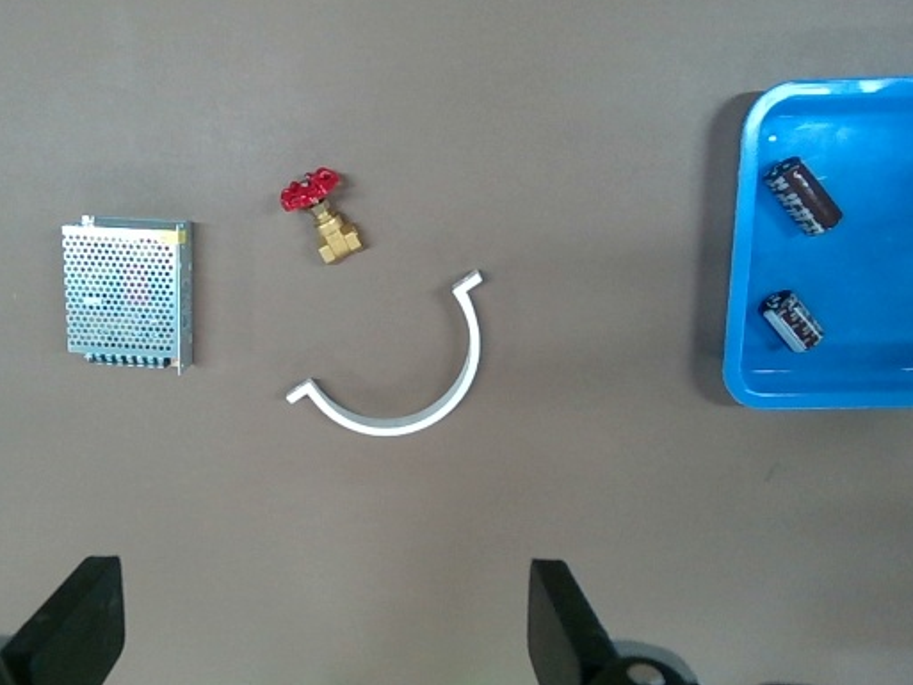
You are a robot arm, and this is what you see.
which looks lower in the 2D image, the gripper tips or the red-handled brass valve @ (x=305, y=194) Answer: the gripper tips
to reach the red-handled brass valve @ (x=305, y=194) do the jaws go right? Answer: no
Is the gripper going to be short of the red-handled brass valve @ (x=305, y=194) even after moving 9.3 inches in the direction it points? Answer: yes
